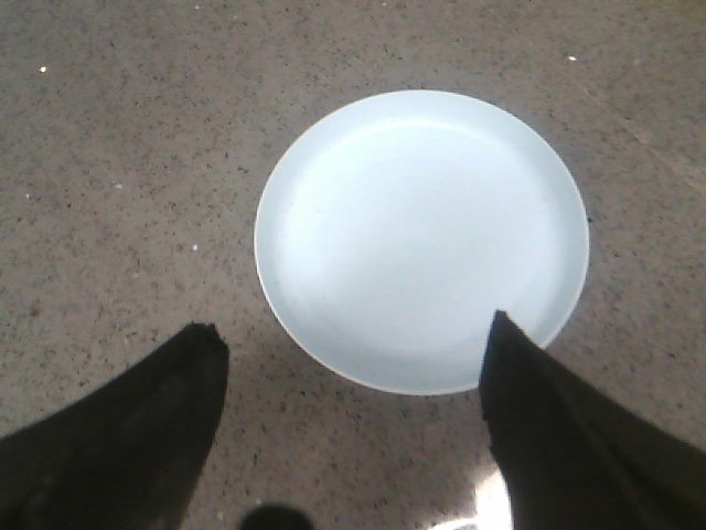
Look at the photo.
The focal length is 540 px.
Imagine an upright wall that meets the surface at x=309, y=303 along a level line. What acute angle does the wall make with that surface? 69 degrees
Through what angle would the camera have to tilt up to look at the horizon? 71 degrees
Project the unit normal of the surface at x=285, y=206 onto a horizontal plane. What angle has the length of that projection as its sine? 33 degrees
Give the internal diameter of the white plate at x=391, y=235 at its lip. 16.6 centimetres
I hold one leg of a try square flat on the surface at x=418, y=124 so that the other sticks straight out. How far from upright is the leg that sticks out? 30 degrees
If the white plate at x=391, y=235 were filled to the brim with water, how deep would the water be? 1.6 centimetres
